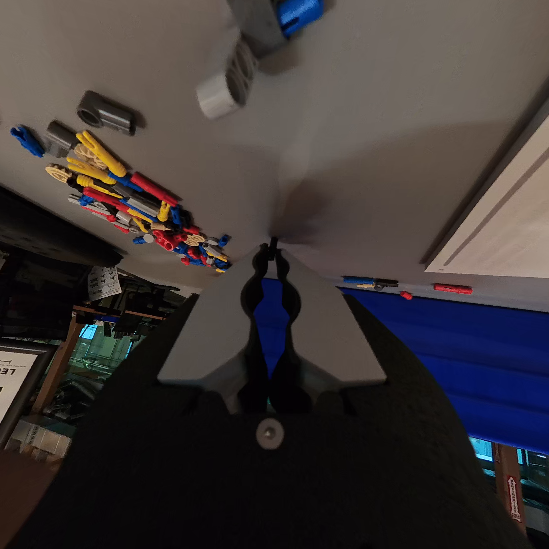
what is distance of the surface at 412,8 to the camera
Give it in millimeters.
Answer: About 46 mm.
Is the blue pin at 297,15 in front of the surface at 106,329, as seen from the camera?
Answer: Yes
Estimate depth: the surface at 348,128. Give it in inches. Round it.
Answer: It's about 3 in away.
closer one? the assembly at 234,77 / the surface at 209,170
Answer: Looks like the assembly at 234,77.
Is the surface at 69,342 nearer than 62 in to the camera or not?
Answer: No
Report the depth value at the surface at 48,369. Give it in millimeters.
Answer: Roughly 3764 mm from the viewpoint.
